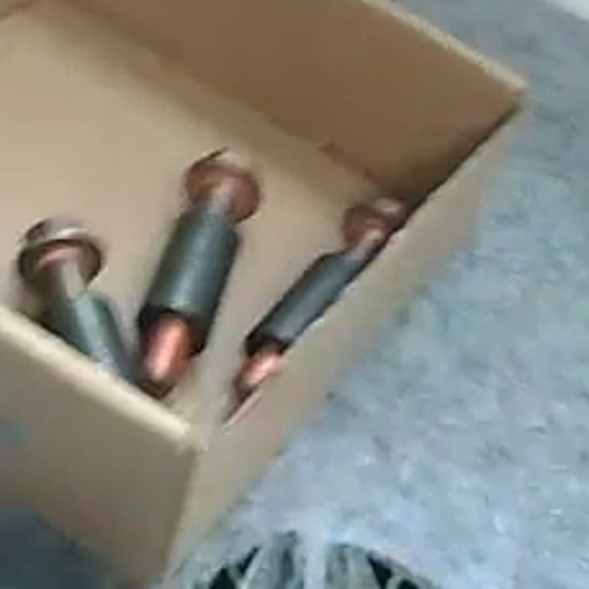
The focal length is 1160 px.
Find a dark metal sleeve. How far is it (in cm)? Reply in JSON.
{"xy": [201, 250], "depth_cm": 27.7}
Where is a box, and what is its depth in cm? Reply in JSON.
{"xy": [9, 45], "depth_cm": 33.0}
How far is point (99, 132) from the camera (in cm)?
31.7
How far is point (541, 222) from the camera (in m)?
0.350
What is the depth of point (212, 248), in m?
0.279
